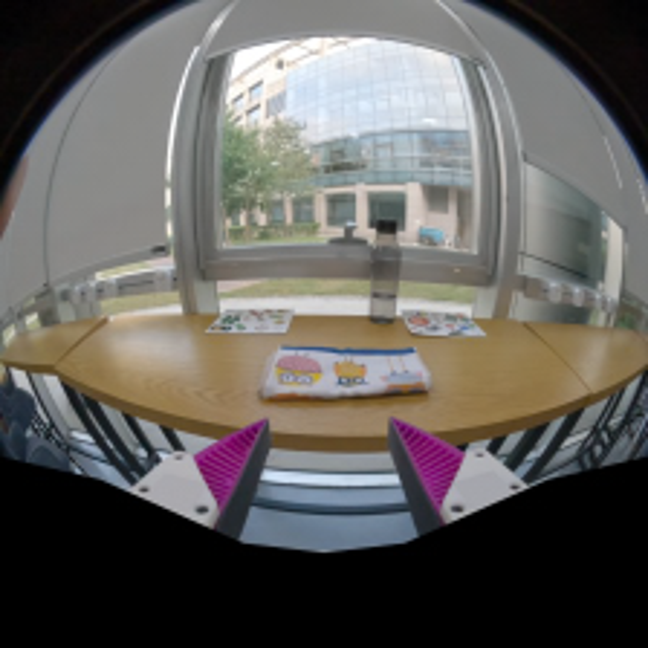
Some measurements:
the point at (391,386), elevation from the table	18 millimetres
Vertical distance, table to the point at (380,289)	87 millimetres
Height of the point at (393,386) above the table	19 millimetres
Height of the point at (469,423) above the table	0 millimetres
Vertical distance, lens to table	260 millimetres
